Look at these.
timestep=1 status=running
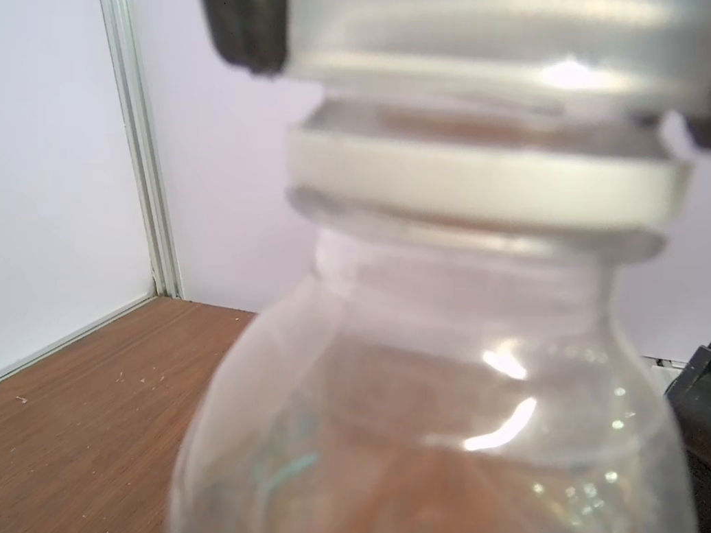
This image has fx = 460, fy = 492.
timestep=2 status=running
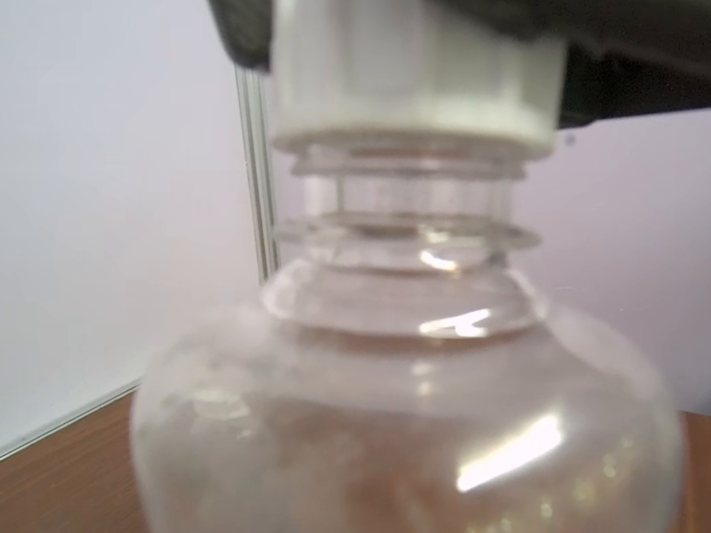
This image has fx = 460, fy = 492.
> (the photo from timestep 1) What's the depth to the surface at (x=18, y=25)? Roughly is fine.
587 millimetres
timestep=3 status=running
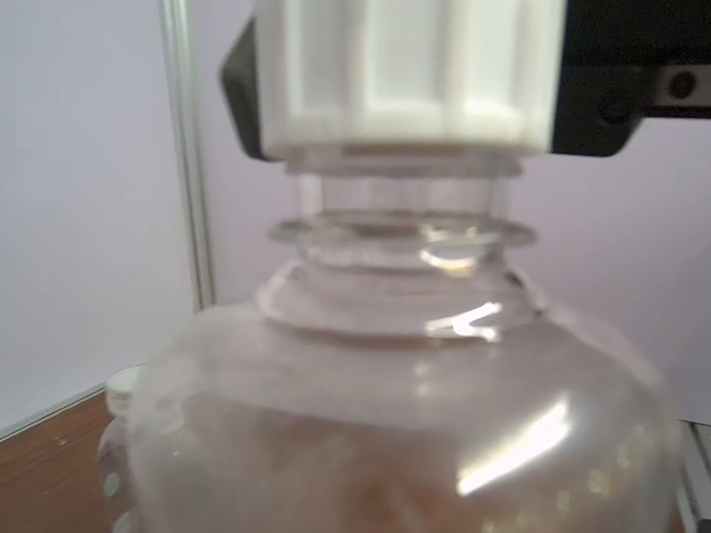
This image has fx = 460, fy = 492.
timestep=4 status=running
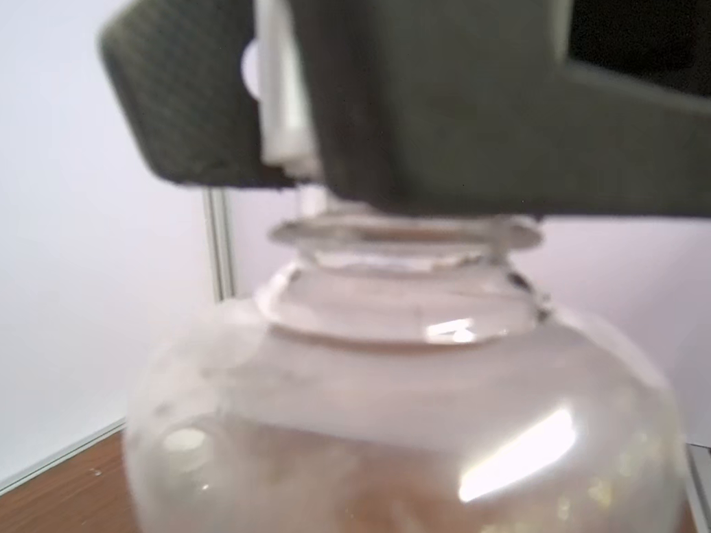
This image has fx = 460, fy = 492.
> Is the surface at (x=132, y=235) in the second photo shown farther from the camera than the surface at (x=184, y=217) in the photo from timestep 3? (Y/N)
N
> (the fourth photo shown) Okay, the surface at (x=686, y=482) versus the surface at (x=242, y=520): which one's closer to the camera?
the surface at (x=242, y=520)
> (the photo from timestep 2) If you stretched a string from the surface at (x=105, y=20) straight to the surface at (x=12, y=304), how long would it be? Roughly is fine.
304 millimetres
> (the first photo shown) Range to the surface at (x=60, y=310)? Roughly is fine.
653 millimetres
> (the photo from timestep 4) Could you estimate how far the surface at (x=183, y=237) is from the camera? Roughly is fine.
717 millimetres
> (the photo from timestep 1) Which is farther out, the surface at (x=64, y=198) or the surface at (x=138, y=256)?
the surface at (x=138, y=256)
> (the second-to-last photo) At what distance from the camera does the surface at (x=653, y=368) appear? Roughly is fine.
530 millimetres
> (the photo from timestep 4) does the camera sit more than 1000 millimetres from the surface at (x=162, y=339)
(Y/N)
N
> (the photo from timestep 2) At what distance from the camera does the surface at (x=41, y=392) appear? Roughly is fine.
533 millimetres
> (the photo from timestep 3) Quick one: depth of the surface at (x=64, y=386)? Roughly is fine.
591 millimetres
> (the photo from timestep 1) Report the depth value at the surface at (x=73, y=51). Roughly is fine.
648 millimetres
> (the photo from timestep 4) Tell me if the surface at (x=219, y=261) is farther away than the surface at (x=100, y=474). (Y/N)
Y
